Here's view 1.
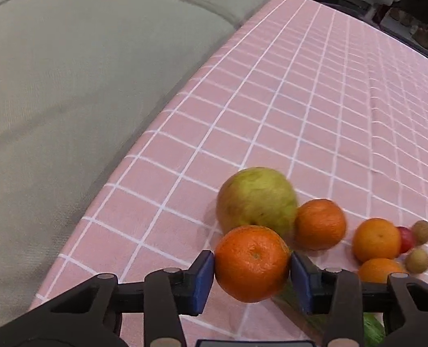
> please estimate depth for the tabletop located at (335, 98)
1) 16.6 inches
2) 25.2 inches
1
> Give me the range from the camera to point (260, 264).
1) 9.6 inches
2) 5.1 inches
2
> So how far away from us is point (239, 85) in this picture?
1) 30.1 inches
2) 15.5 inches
2
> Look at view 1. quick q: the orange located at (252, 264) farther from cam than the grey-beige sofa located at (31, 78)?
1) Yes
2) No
2
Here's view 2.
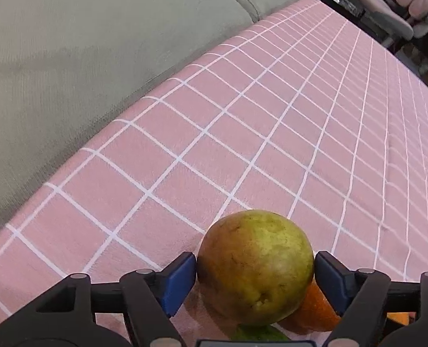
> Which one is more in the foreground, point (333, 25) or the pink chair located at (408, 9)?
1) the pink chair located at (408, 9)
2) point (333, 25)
2
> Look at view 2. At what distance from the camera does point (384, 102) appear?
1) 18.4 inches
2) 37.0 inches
1
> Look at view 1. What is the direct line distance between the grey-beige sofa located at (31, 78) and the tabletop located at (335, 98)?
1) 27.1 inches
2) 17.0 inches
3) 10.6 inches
2
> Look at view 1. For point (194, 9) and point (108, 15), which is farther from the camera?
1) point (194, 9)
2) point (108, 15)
1
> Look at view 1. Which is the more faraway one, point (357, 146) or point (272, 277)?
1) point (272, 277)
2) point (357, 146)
2
